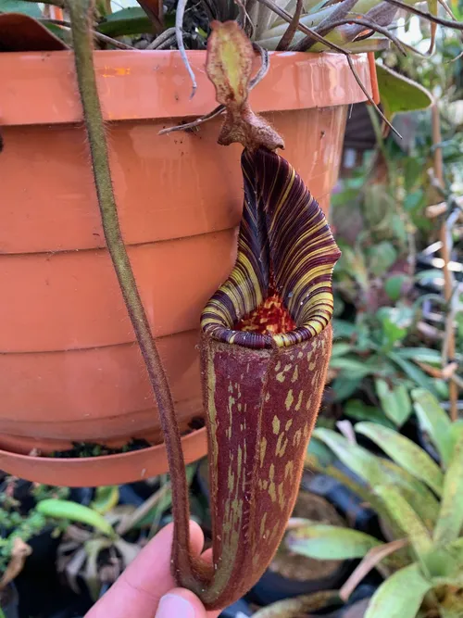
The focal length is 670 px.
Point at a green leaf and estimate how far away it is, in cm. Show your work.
Position in the image: (381, 473)
Opposite edges: (315, 429), (436, 512)
Size in the image = √((436 - 315)² + (512 - 429)²) = 147 px
Physical size ≈ 11.4 cm
Depth = focal length × physical size / size in the image = 670 × 11.4 / 147 = 52.0 cm
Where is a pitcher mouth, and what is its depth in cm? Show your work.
Position in the image: (275, 263)
Opposite edges: (266, 346), (286, 161)
Size in the image = √((286 - 266)² + (346 - 161)²) = 186 px
Physical size ≈ 7.4 cm
Depth = focal length × physical size / size in the image = 670 × 7.4 / 186 = 26.7 cm
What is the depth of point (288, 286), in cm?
27.5
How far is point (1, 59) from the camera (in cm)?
22.9
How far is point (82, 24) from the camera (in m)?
0.210
